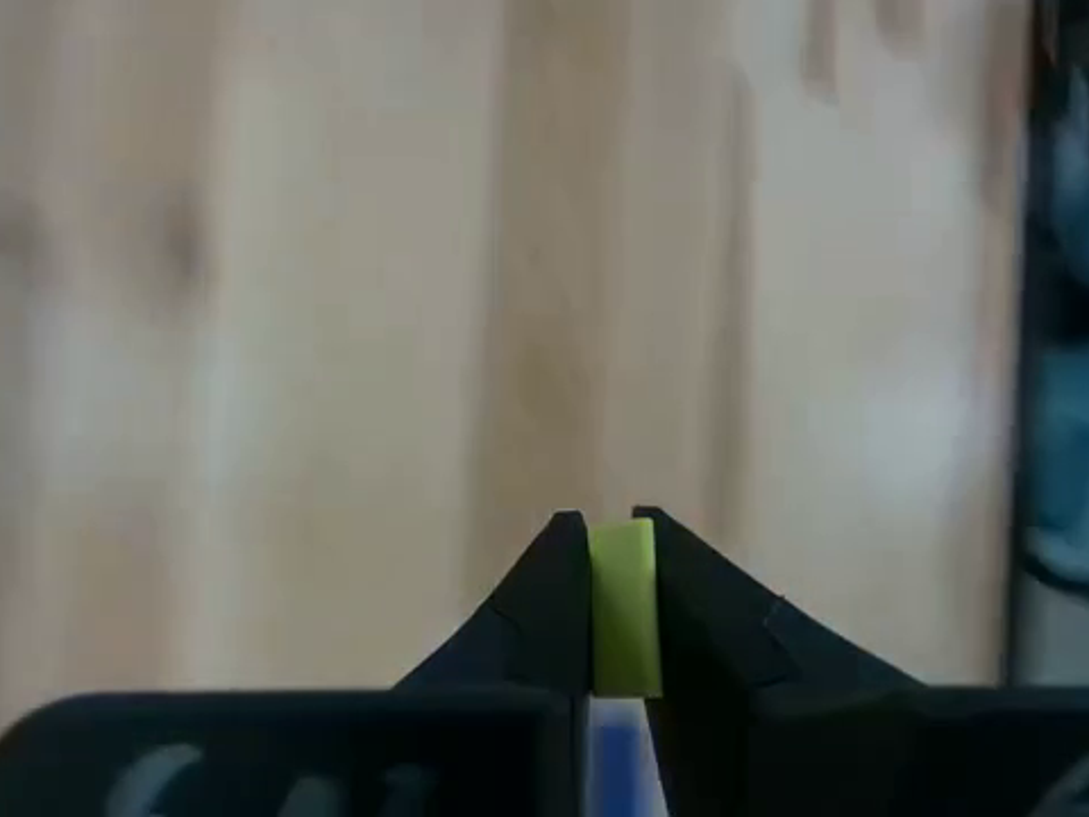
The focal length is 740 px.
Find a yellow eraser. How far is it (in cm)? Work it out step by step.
Pixel: (625, 602)
Edge pixels: (622, 523), (627, 698)
Span in pixels = sqrt((627 - 622)**2 + (698 - 523)**2) = 175 px
True span ~ 2.2 cm
Depth = focal length * true span / span in pixels = 740 * 2.2 / 175 = 9.3 cm
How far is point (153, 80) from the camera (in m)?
0.229
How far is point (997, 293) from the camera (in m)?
0.308
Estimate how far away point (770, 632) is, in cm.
6.7
